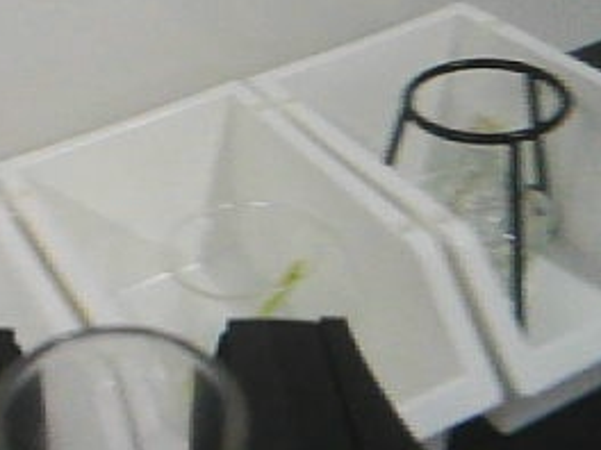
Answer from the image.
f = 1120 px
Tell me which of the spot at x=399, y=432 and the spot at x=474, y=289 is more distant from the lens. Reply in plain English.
The spot at x=474, y=289 is farther.
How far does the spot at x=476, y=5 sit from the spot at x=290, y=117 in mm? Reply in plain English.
249 mm or so.
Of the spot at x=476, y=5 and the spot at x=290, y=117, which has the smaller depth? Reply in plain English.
The spot at x=290, y=117, it seems.
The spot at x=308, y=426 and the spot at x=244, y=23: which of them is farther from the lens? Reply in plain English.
The spot at x=244, y=23 is further away.
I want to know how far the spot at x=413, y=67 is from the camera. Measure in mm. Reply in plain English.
Estimated at 701 mm.
